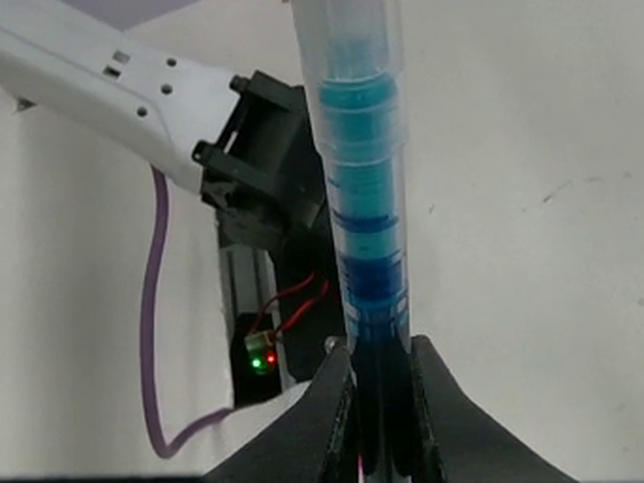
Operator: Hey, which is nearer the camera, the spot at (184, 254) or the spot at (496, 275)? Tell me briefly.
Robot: The spot at (496, 275) is the nearer one.
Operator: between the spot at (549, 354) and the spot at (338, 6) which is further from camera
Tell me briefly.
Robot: The spot at (549, 354) is further away.
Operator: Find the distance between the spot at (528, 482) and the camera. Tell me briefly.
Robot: The camera is 0.077 meters from the spot at (528, 482).
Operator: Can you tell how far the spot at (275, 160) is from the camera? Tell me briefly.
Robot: 0.407 meters from the camera.
